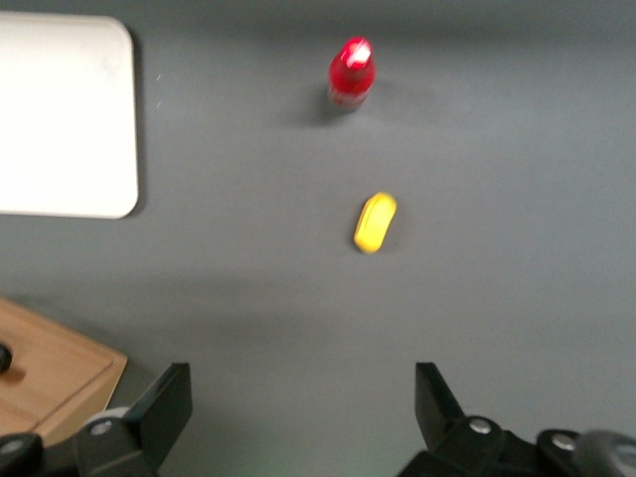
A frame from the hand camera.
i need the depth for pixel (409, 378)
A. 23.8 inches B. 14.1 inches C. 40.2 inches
A
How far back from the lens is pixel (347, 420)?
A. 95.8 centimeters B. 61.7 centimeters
B
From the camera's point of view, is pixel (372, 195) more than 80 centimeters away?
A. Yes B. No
B
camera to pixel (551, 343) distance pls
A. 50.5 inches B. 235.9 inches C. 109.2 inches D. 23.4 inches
D
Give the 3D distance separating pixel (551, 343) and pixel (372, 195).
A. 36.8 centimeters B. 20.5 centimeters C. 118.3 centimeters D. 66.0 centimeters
A
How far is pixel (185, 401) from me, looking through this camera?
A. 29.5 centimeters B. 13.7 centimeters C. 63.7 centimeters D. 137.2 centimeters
B
